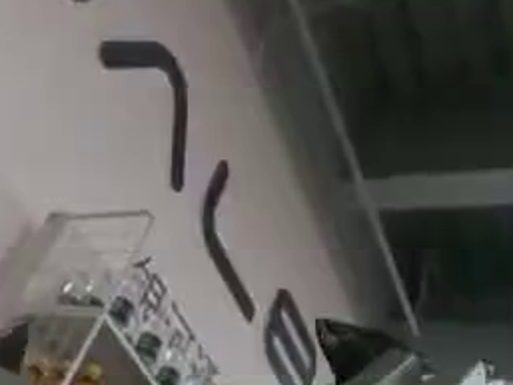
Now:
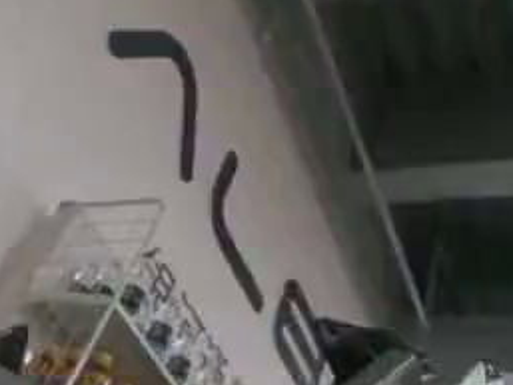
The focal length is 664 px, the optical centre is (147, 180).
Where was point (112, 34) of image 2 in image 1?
[104, 45]
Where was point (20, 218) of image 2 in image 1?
[11, 230]
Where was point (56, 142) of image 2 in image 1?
[47, 154]
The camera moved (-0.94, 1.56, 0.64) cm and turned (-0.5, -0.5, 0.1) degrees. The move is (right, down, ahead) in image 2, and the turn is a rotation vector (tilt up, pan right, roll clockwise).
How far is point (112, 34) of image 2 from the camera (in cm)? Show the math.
Same point in image 1: (104, 45)
Lens distortion: small
Without the rotation = (104, 45) rotated by (0.5, 0.5, -0.1) degrees = (110, 39)
Disparity in y = 39 − 34 = 5 px, too small to triangulate
Estimated depth ≈ 185.4 cm
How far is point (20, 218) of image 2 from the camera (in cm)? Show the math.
Same point in image 1: (11, 230)
Lens distortion: small
Without the rotation = (11, 230) rotated by (0.5, 0.5, -0.1) degrees = (17, 224)
Disparity in y = 224 − 218 = 6 px, too small to triangulate
Estimated depth ≈ 151.9 cm
